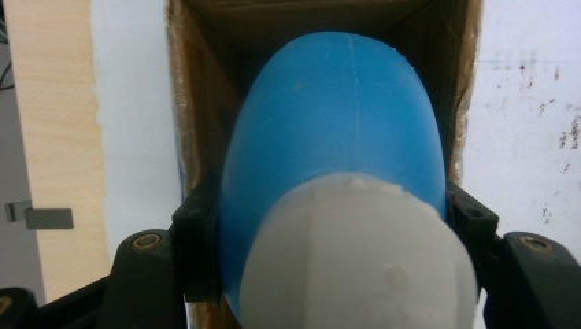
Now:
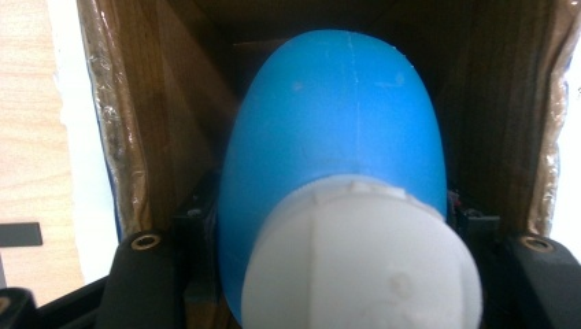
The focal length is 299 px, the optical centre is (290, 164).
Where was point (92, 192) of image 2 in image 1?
[120, 184]
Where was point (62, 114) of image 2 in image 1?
[96, 116]
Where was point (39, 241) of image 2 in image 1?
[70, 225]
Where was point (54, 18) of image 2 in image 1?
[93, 35]
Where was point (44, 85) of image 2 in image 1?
[81, 91]
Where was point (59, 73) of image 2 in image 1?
[96, 81]
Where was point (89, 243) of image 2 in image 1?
[115, 227]
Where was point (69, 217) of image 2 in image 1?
[97, 205]
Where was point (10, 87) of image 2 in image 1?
[52, 91]
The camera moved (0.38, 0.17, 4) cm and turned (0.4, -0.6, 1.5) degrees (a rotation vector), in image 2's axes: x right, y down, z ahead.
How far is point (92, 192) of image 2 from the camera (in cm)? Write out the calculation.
Match in image 1: (120, 184)
Lens distortion: small
With the camera's turn undone = (120, 184) rotated by (-0.4, 0.6, -1.5) degrees = (125, 190)
Disparity in x = 125 - 92 = 33 px
Pixels from centre = 125 - 290 = -165 px
Depth = (focal length · move right - pixels from centre · move ahead) / disparity = (299 · 0.38 - (-165) · 4) / 33 = (113.62 - (-660)) / 33 = 773.62 / 33 = 23.4 cm
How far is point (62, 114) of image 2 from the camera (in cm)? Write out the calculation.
Match in image 1: (96, 116)
Lens distortion: small
With the camera's turn undone = (96, 116) rotated by (-0.4, 0.6, -1.5) degrees = (99, 123)
Disparity in x = 99 - 62 = 37 px
Pixels from centre = 99 - 290 = -191 px
Depth = (focal length · move right - pixels from centre · move ahead) / disparity = (299 · 0.38 - (-191) · 4) / 37 = (113.62 - (-764)) / 37 = 877.62 / 37 = 23.7 cm
